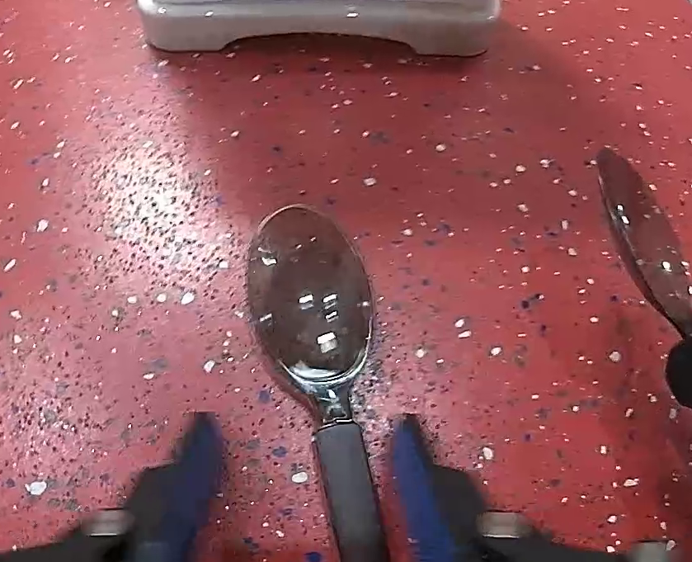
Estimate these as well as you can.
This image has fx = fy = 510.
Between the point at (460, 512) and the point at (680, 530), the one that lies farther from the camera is the point at (680, 530).
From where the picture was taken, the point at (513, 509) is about 12 cm away.
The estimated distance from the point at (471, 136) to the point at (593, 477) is 12 cm.
